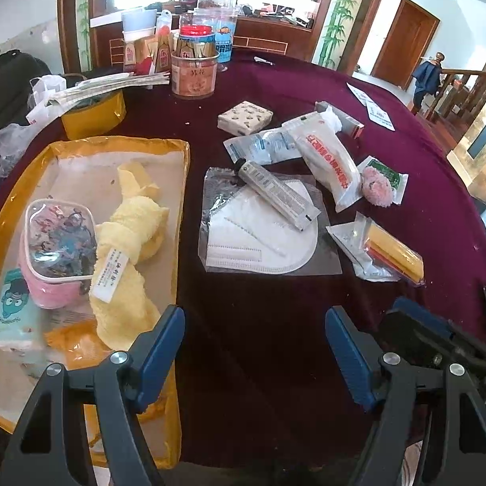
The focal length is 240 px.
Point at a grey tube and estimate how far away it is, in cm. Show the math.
Pixel: (279, 196)
Endpoints: (245, 162), (312, 220)
Span in pixels = √((312 − 245)² + (220 − 162)²) = 89 px
Physical span ≈ 9.6 cm
Distance = focal length × physical span ÷ span in pixels = 240 × 9.6 ÷ 89 = 25.9 cm
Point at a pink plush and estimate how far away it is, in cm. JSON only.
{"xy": [376, 186], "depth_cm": 27.3}
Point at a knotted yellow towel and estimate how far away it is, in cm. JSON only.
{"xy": [128, 248], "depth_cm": 14.6}
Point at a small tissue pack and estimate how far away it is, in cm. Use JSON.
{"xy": [245, 119], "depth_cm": 31.2}
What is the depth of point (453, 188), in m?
0.392
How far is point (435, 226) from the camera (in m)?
0.305
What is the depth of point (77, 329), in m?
0.120
